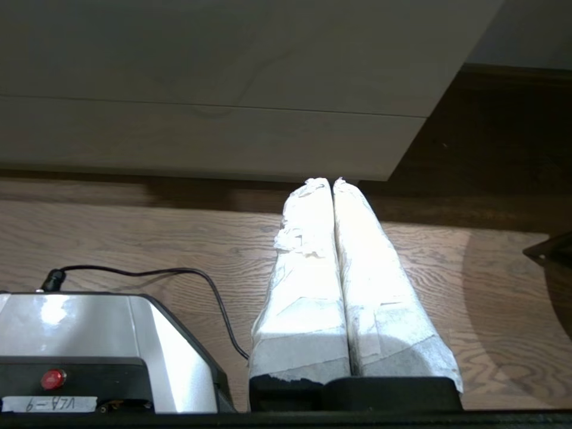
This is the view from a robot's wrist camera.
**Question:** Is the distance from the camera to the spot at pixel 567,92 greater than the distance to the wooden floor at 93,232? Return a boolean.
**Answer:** true

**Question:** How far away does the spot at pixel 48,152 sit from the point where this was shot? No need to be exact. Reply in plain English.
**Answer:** The depth of the spot at pixel 48,152 is 81 centimeters.

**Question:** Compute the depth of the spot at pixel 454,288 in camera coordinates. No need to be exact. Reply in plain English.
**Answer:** From the lens, the spot at pixel 454,288 is about 86 centimeters away.

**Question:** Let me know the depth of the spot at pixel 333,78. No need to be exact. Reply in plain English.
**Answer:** The depth of the spot at pixel 333,78 is 52 centimeters.

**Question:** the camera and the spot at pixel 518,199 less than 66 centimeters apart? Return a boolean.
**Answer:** false

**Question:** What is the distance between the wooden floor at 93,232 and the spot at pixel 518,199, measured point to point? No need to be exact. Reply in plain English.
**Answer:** Straight-line distance, the wooden floor at 93,232 to the spot at pixel 518,199: 103 centimeters.

